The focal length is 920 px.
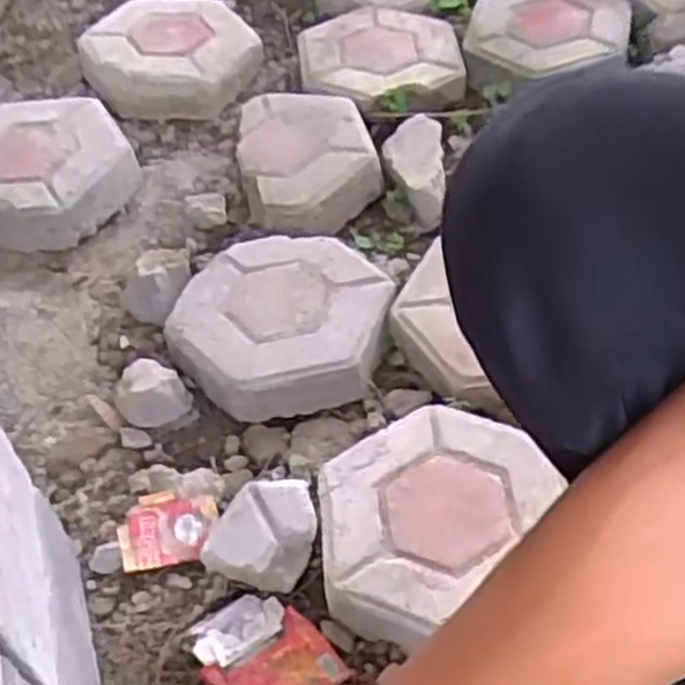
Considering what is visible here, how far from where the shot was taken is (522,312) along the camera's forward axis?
322 mm

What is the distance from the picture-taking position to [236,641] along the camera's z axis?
695mm

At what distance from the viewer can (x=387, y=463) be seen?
745mm

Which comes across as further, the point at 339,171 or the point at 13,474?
the point at 339,171

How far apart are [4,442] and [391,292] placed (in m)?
0.38

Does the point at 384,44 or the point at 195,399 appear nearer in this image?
the point at 195,399

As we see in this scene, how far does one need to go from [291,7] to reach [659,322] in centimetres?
108.1

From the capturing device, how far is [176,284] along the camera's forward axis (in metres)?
0.93

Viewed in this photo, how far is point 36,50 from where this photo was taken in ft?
4.15

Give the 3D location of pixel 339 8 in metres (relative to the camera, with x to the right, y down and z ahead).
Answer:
(-0.003, -0.445, 1.279)

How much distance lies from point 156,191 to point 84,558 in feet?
1.45

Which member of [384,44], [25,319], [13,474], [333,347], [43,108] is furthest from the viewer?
[384,44]

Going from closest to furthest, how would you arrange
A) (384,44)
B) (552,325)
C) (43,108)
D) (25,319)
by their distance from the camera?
(552,325), (25,319), (43,108), (384,44)

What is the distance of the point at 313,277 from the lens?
2.940 feet

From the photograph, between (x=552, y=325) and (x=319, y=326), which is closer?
(x=552, y=325)

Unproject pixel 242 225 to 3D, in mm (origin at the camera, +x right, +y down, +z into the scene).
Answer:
(-108, -125, 1023)

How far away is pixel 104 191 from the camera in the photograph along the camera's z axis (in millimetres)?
1012

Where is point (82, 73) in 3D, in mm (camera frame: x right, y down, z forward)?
(-316, -327, 1186)

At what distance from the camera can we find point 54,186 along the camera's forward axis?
1.00m

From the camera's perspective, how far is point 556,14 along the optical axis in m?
1.18

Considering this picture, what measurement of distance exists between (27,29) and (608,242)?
46.13 inches

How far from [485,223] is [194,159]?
0.79m

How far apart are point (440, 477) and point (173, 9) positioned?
73.9 cm
